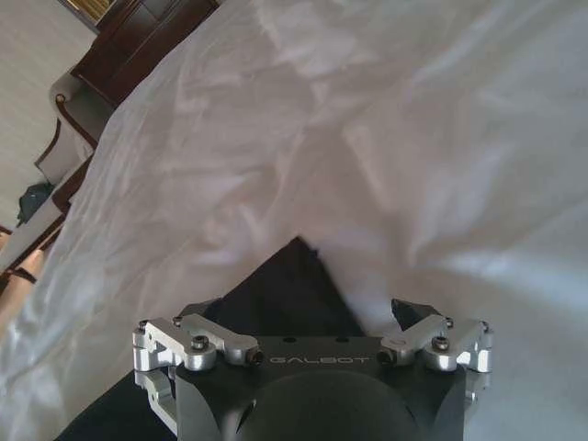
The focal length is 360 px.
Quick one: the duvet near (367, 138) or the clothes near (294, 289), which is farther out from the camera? the duvet
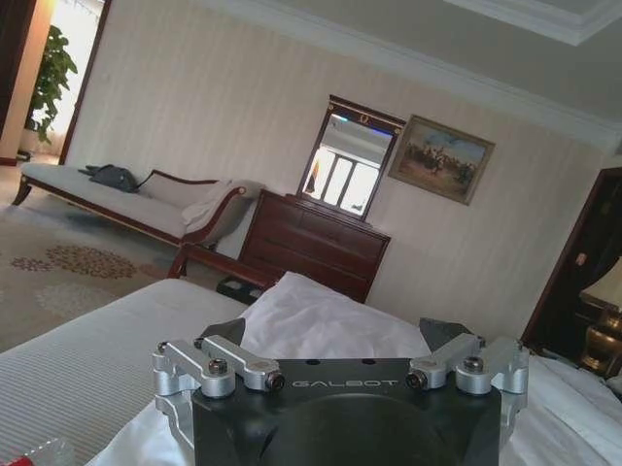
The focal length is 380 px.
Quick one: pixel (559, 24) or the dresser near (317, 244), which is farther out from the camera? the dresser near (317, 244)
